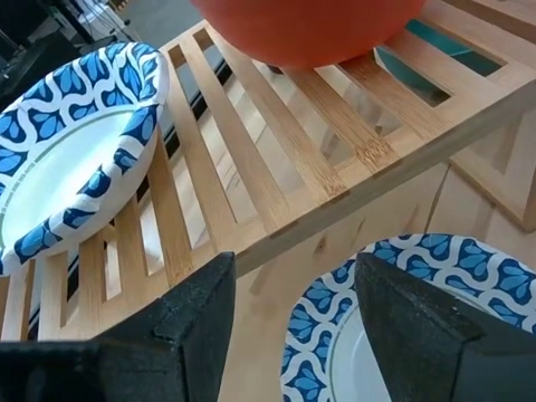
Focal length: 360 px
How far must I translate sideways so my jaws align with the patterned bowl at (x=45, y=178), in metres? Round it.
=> Left: 0.18 metres.
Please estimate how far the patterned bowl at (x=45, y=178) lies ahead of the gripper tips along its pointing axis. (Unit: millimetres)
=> 165 millimetres.
